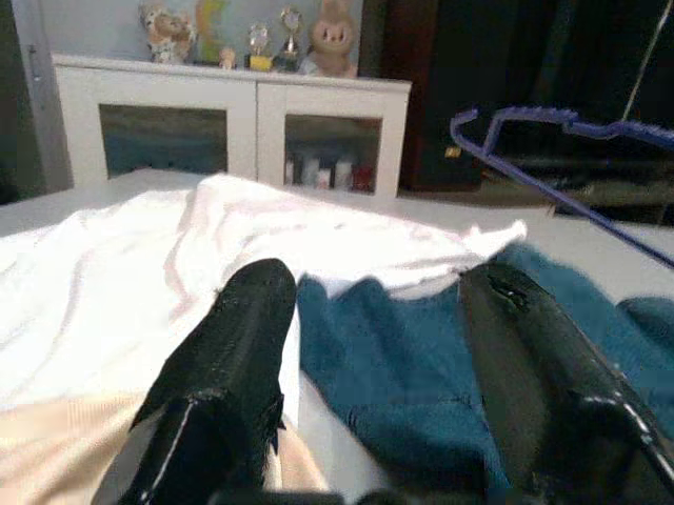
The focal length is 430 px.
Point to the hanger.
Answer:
(548,119)

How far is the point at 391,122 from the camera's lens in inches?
40.56

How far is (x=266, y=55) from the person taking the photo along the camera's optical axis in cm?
116.9

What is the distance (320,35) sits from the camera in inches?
46.53

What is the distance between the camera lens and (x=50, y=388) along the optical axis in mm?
208

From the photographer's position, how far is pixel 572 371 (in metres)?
0.062

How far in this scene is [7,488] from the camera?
0.124m

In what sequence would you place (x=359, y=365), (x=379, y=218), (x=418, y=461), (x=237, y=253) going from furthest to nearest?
(x=379, y=218) > (x=237, y=253) > (x=359, y=365) > (x=418, y=461)

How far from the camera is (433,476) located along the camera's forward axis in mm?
180

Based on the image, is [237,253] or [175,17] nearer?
[237,253]

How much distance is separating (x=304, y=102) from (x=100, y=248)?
661mm

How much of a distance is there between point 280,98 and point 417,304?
2.429 feet

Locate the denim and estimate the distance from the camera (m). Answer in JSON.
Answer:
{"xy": [401, 368], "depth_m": 0.235}

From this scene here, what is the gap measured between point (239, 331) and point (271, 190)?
1.865 feet

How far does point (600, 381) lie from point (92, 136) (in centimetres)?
98.3

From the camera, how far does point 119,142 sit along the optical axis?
0.882 meters

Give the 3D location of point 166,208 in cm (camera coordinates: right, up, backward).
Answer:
(-21.1, 5.4, -51.0)

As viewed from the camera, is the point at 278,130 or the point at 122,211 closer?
the point at 122,211

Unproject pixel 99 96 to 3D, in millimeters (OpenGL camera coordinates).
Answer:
(-476, 308, -828)
